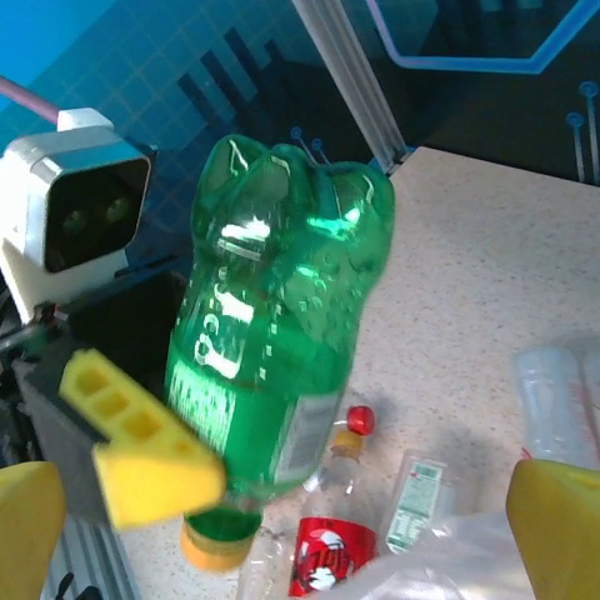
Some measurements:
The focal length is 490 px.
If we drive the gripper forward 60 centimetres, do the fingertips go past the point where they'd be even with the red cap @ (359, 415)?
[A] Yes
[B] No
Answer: [A] Yes
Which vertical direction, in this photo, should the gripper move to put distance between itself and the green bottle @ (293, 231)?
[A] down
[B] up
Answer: [A] down
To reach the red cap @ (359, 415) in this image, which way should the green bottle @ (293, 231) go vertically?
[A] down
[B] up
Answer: [A] down
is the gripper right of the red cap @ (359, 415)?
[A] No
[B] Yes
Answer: [A] No
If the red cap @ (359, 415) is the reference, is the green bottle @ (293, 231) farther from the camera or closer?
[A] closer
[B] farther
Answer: [A] closer
